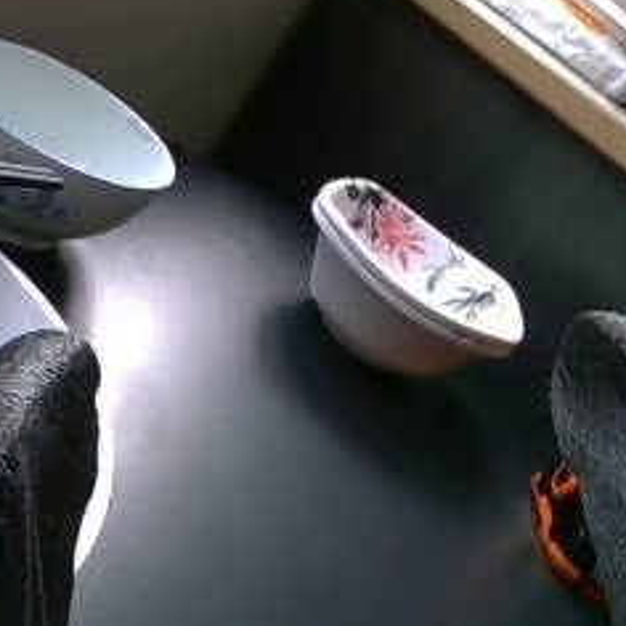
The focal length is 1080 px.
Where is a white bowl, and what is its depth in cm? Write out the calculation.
Position in the image: (407, 301)
Opposite edges: (319, 232), (483, 357)
Apparent span = √((483 − 319)² + (357 − 232)²) = 206 px
True span ≈ 10.3 cm
Distance from the camera = focal length × true span ÷ apparent span = 1080 × 10.3 ÷ 206 = 54.0 cm
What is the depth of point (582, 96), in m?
0.710
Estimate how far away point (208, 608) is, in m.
0.343
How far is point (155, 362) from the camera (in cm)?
44.7
